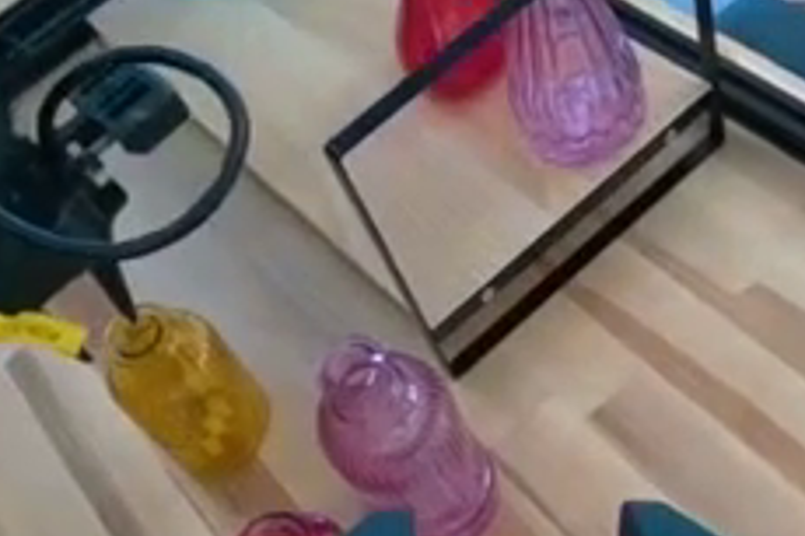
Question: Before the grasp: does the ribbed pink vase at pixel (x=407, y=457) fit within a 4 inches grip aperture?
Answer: yes

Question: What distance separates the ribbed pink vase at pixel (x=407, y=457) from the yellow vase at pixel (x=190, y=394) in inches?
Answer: about 5.2 inches

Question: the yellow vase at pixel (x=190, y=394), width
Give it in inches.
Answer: about 2.2 inches

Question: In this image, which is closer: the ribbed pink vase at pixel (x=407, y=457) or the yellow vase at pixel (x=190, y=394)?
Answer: the ribbed pink vase

